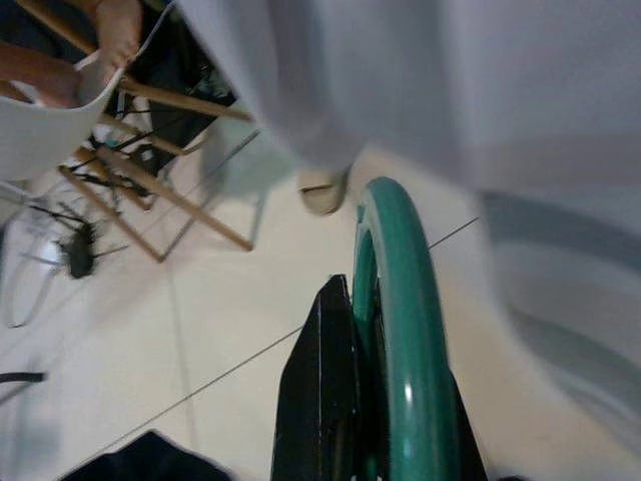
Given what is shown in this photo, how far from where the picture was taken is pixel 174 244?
1204 mm

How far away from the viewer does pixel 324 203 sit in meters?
0.926

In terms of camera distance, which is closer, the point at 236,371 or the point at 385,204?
the point at 385,204

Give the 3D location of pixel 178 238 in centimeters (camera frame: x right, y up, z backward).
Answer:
(-42.3, -1.5, -120.3)

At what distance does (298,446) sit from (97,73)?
1017mm

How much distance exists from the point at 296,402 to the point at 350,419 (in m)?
0.011

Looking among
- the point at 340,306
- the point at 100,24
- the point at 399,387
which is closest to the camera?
the point at 399,387

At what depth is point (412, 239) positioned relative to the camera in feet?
0.221

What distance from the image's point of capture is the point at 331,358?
72 millimetres

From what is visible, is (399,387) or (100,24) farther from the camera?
(100,24)

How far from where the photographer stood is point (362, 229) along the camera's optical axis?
0.084m

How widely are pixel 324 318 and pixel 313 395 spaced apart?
0.058 feet

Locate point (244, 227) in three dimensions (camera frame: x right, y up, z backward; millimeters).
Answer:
(-201, 16, -1062)

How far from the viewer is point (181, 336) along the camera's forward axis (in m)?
1.056

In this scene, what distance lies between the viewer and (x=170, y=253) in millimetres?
1201

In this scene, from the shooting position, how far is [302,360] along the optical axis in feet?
0.251

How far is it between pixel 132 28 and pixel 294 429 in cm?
94.1
